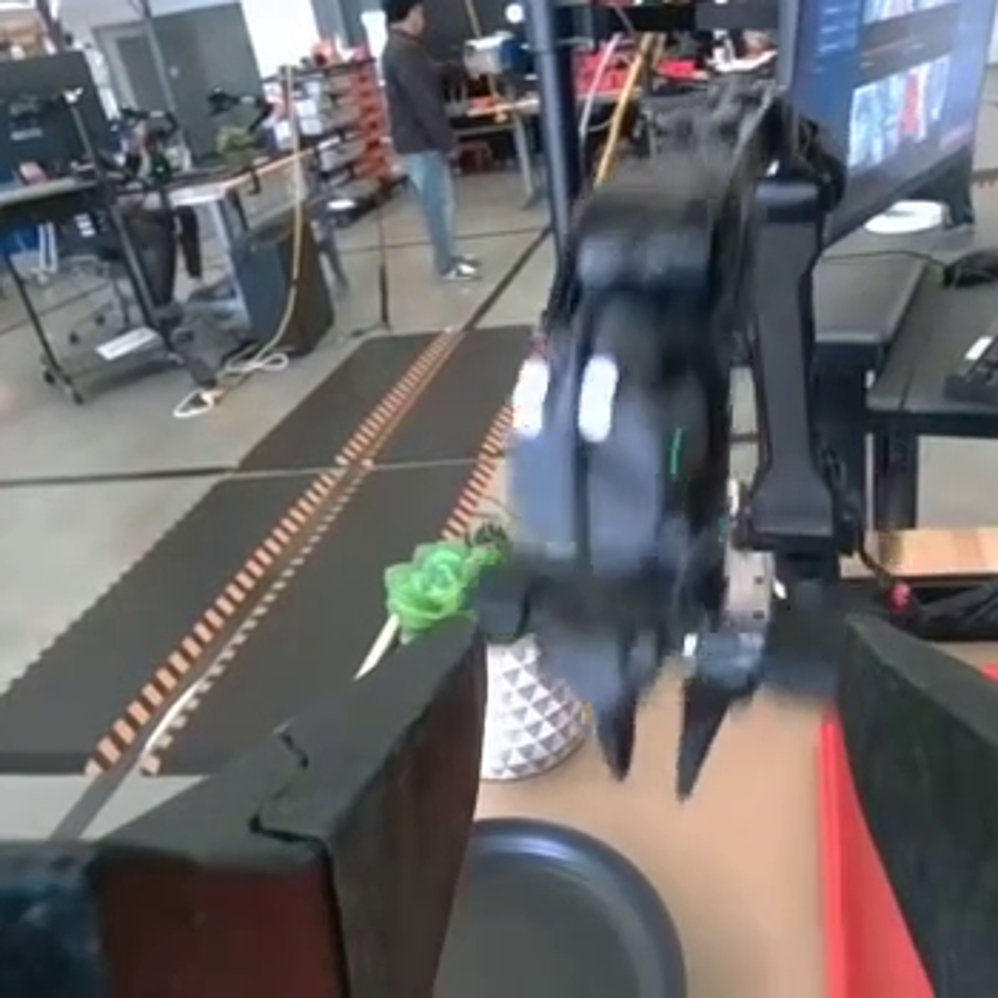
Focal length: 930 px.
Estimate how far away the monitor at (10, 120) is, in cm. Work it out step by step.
True size ≈ 44.7 cm
Edges: (3, 61), (16, 165)
Size in the image = sqrt((16 - 3)^2 + (165 - 61)^2) = 105 px
Distance = focal length * true size / size in the image = 930 * 44.7 / 105 = 395.9 cm
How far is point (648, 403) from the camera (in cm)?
30.4
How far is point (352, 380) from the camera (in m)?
4.210
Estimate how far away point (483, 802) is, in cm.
68.6
